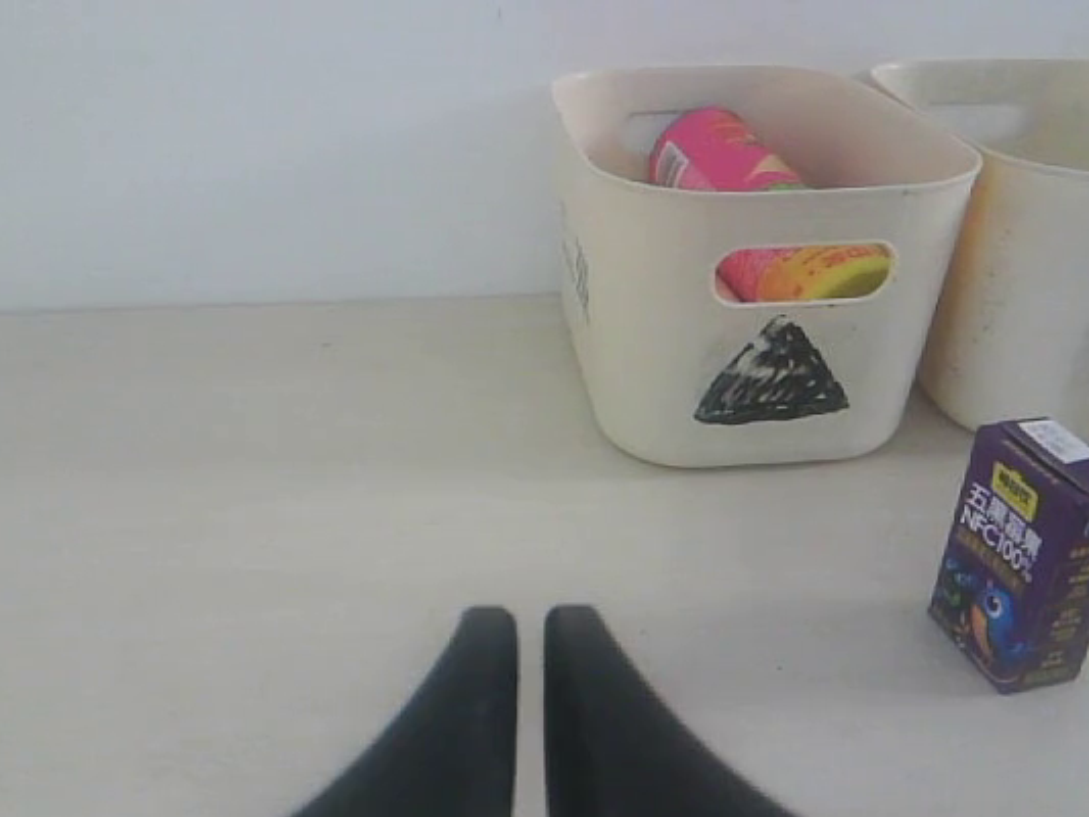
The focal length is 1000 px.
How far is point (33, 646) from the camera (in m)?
0.400
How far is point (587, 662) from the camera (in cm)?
10.0
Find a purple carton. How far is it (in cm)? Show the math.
Pixel: (1032, 554)
Opposite edges: (982, 672), (1073, 433)
Apparent size = sqrt((1073 - 982)^2 + (672 - 433)^2) = 256 px
Physical size ≈ 9.4 cm
Depth = focal length * physical size / apparent size = 1000 * 9.4 / 256 = 36.7 cm
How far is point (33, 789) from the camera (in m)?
0.341
